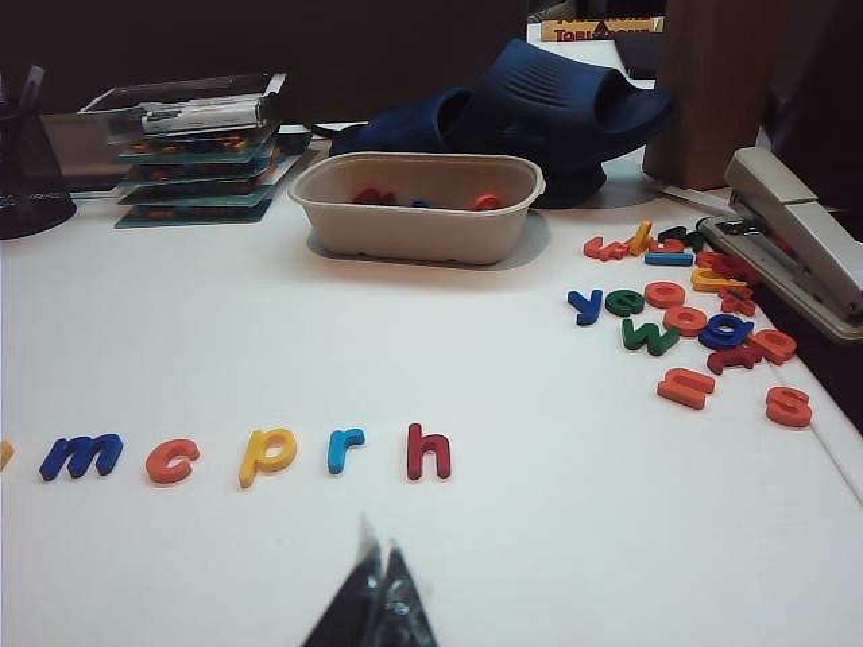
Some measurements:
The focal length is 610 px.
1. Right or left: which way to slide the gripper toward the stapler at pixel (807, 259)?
That's right.
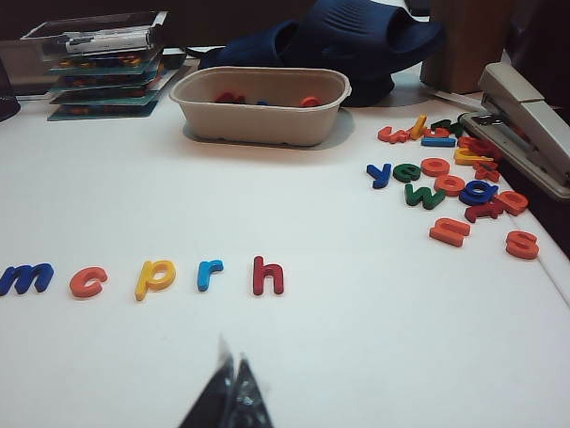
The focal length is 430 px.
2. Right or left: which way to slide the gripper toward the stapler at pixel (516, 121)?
That's right.
